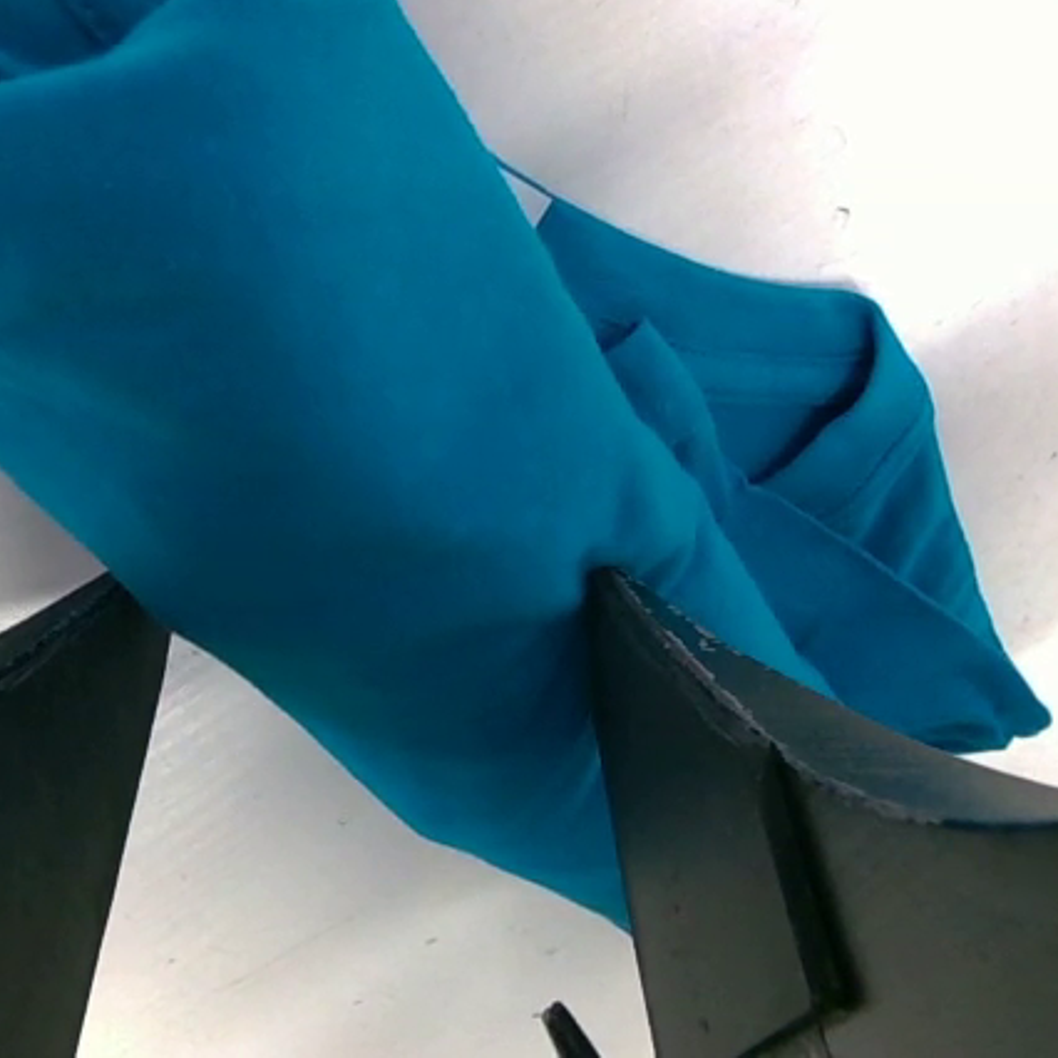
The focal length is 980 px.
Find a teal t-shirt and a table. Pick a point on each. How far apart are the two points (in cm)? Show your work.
Teal t-shirt: pixel (266, 366), depth ~ 11.4 cm
Table: pixel (915, 90), depth ~ 16.3 cm
Offset in the image plane ~ 11.5 cm
Depth offset = 16.3 - 11.4 = 4.9 cm
Distance = sqrt(offset in the image plane**2 + depth offset**2) = sqrt(11.5**2 + 4.9**2) = 12.5 cm
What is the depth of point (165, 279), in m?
0.107
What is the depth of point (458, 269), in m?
0.122
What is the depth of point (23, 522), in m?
0.144
